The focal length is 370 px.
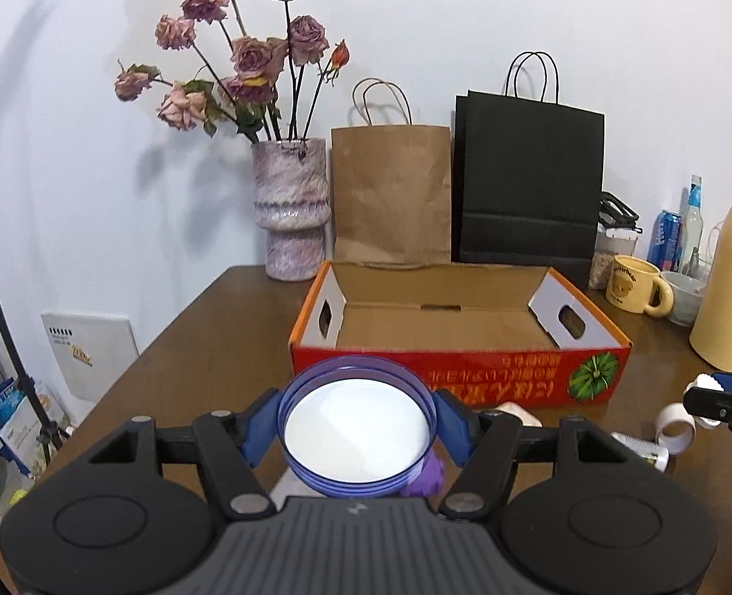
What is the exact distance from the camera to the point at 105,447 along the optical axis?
0.070m

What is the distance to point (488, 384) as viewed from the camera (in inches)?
12.29

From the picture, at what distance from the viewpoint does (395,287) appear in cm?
52.5

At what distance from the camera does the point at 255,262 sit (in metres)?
0.748

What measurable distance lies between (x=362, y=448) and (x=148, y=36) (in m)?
0.893

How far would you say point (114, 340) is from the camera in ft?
2.797

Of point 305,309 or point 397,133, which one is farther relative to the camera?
point 397,133

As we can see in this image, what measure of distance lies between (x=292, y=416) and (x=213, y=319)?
0.416 metres

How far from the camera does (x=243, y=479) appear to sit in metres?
0.066

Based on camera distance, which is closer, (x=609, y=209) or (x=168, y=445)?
(x=168, y=445)

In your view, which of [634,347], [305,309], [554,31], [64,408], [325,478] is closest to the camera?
[325,478]

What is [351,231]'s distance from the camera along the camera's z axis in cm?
65.4

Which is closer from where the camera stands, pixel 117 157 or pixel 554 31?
pixel 554 31

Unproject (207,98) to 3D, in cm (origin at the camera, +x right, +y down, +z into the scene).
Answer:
(-25.8, -33.0, 50.1)

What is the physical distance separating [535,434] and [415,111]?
64.0 centimetres

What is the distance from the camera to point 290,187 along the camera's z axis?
556mm

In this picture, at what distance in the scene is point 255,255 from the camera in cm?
74.1

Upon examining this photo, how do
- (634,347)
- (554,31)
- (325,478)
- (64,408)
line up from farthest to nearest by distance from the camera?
(64,408) > (554,31) > (634,347) > (325,478)

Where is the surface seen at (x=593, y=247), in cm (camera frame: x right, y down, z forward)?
(40.8, -9.1, 56.4)

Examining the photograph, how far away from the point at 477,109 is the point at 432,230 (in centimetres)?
22.2

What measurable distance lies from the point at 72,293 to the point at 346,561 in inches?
44.98

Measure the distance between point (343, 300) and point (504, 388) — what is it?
277 mm

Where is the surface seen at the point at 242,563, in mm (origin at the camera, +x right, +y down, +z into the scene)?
(-18, 39, 42)
